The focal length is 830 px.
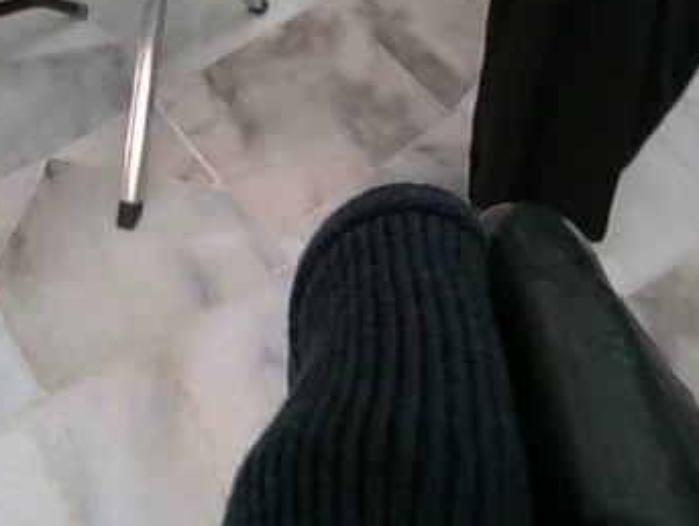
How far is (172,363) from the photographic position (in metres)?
0.883

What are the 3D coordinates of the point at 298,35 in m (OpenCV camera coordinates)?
(-0.076, -0.343, 1.214)

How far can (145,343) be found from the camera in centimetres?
89.5

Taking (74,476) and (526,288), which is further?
(74,476)

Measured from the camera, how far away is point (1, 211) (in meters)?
0.987

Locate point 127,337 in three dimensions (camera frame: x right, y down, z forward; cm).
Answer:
(-24.2, 8.0, 89.9)

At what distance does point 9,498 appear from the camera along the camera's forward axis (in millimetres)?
800

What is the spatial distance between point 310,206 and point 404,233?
93.9cm

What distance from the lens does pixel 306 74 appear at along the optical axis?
1.164 metres

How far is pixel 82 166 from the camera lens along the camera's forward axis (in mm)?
1034

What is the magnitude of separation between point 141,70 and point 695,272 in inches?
27.36

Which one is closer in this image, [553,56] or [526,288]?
[526,288]

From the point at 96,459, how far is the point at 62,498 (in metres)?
0.046

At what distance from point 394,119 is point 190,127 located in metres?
0.276

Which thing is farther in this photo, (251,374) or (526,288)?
(251,374)

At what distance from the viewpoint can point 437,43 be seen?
1.224 meters

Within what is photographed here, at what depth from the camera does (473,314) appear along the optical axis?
7.3 centimetres
